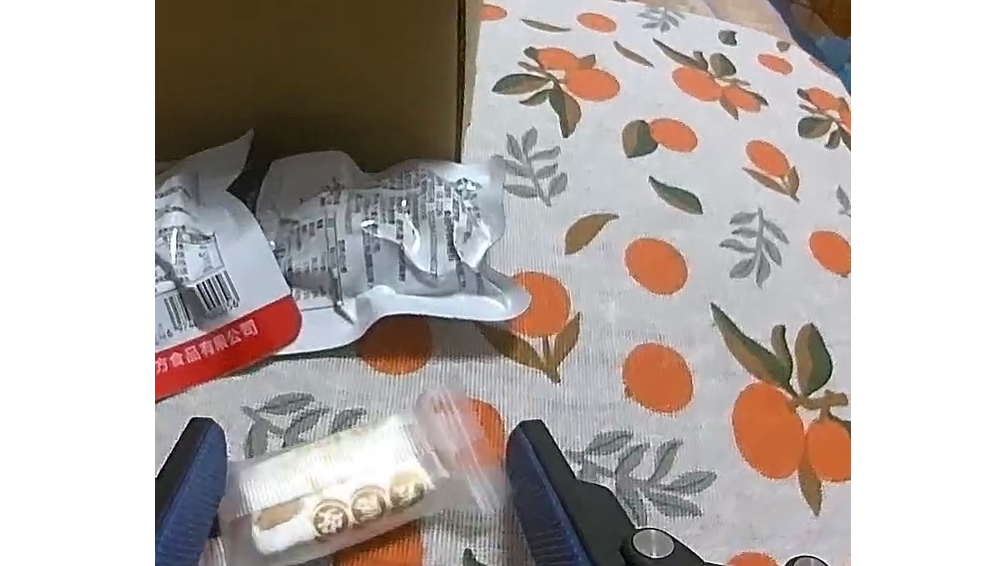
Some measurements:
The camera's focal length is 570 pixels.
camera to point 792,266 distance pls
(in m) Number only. 0.178
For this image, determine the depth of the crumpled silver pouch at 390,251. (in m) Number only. 0.143
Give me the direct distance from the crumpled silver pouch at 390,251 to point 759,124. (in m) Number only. 0.178
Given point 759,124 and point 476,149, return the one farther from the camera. point 759,124
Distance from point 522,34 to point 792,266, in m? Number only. 0.159
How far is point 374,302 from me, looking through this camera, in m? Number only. 0.141
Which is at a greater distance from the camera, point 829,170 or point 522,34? point 522,34
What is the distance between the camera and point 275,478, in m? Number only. 0.104
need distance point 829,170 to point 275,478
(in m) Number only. 0.232
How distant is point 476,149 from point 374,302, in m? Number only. 0.079
